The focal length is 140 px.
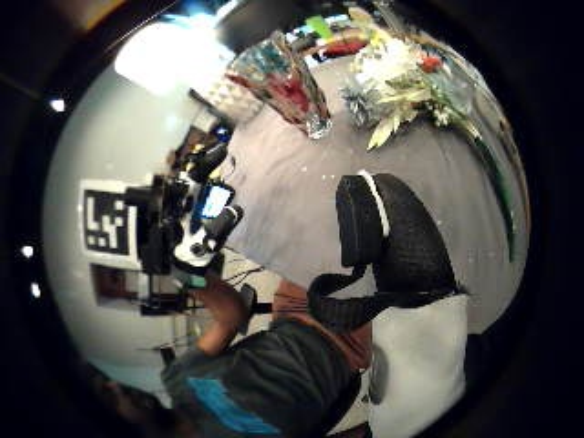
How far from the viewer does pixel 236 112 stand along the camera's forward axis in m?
0.485

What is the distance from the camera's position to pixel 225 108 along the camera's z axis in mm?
459
